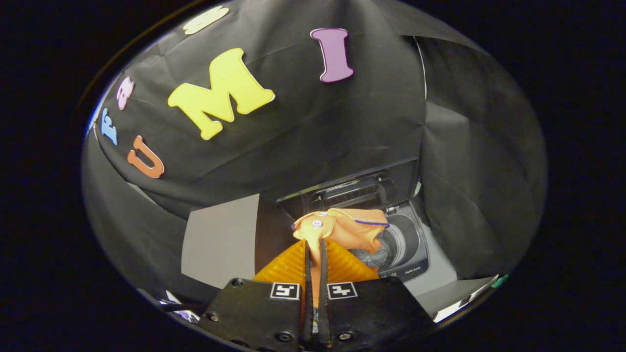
Along the viewing direction, how far away is pixel column 296, row 103, in inches? No need to be exact. Digits only.
Answer:
21
Which one is more distant from the lens: pixel column 235, row 127 or pixel column 193, row 211?
Answer:
pixel column 235, row 127
The small top-loading washing machine at column 408, row 254 and pixel column 318, row 114: which is further from the camera?
Answer:
pixel column 318, row 114
How far does pixel column 276, row 220 lie from the point of view of this shot, in inches? No need to be exact. Digits only.
Answer:
17
From where this photo was taken, how far away is pixel column 195, row 193, in inches? No need to be exact. Digits only.
Answer:
30
Give the depth of pixel column 297, row 140 relative to the camera. Give it in inches. No need to be exact. Digits only.
Answer:
27
